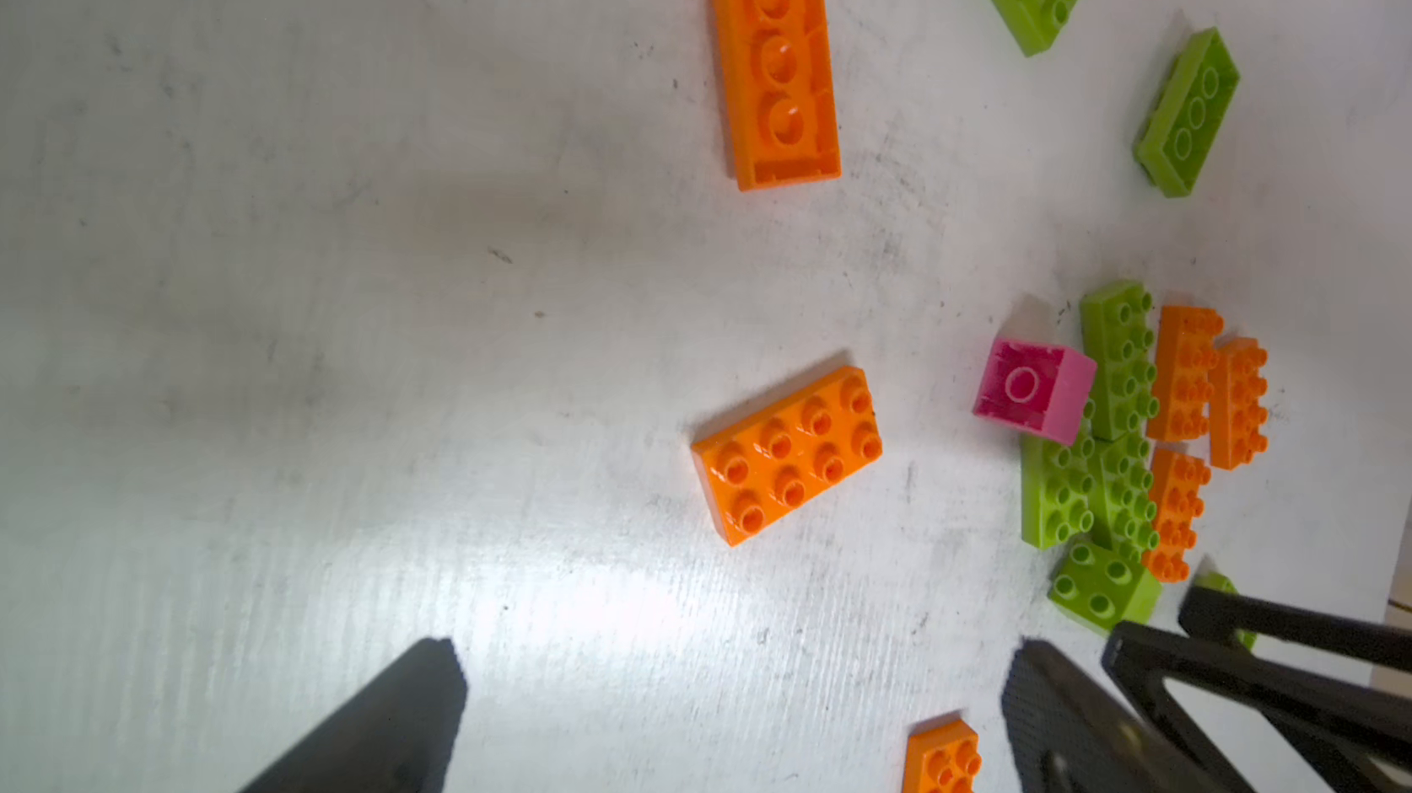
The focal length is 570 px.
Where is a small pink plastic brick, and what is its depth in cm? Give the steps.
Pixel: (1037, 377)
Edges: (1023, 430), (1048, 346)
Apparent span = √((1048 − 1023)² + (430 − 346)²) = 88 px
True span ≈ 3.1 cm
Distance = focal length × true span / apparent span = 570 × 3.1 / 88 = 20.1 cm
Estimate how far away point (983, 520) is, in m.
0.240
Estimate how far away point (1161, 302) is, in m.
0.280
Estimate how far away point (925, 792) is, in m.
0.228
